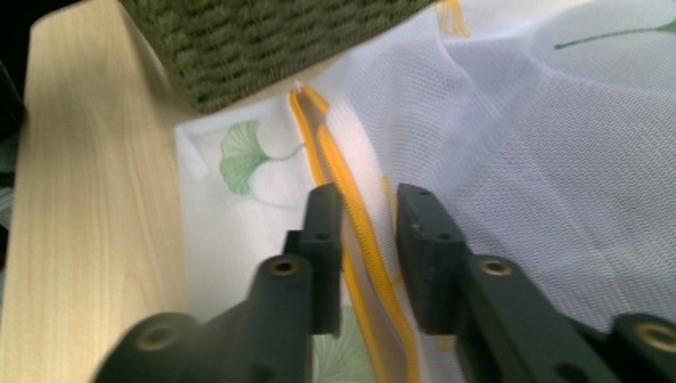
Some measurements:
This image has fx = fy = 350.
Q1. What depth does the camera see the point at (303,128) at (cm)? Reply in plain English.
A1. From the lens, the point at (303,128) is about 22.4 cm away.

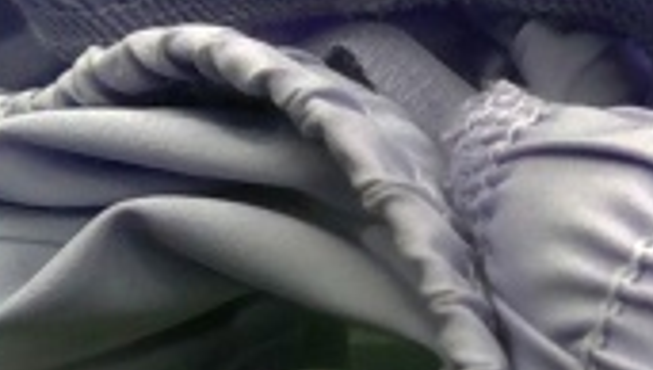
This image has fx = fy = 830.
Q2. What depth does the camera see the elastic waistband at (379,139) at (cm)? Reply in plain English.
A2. From the lens, the elastic waistband at (379,139) is about 7.8 cm away.

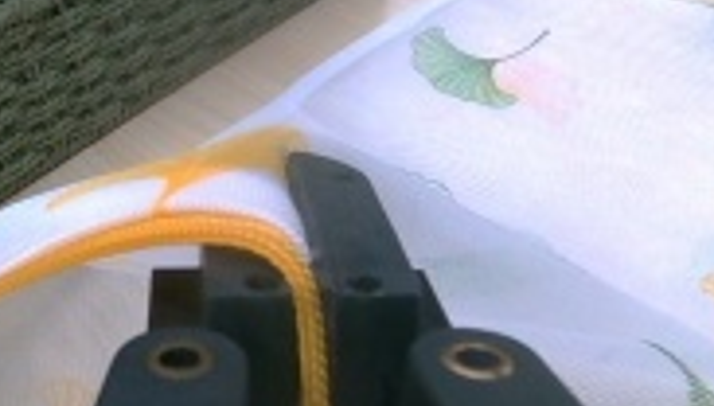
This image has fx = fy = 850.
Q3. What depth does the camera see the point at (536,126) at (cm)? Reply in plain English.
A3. From the lens, the point at (536,126) is about 33.8 cm away.

